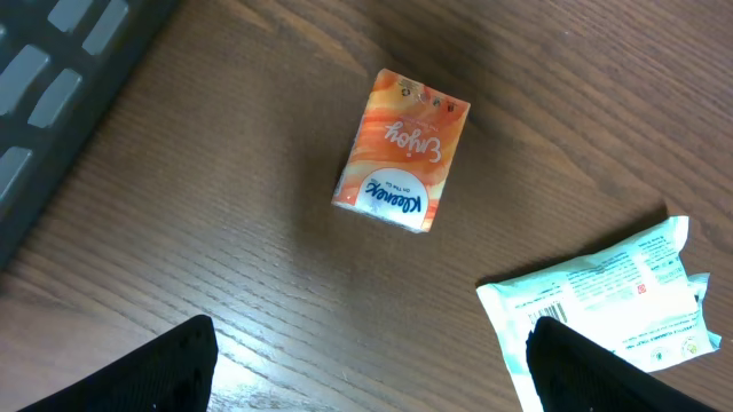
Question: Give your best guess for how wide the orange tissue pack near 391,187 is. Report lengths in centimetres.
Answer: 5.1 centimetres.

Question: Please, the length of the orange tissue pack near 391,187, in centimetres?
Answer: 7.4 centimetres.

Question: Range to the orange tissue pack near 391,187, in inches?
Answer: 7.5 inches.

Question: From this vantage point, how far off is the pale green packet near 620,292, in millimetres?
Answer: 208 millimetres.

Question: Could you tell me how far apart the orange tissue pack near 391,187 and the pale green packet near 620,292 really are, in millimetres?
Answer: 144 millimetres.

